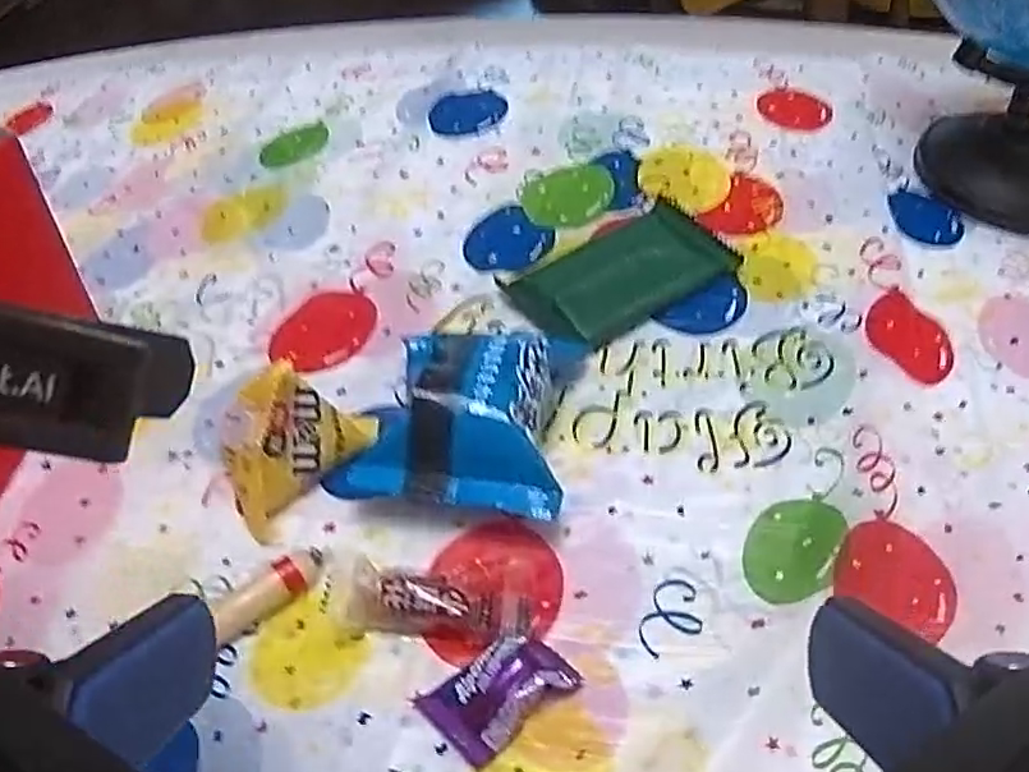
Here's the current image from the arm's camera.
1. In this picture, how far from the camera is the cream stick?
I'd say 289 mm.
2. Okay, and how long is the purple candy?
close to 40 mm
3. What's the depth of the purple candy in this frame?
The camera is 258 mm from the purple candy.
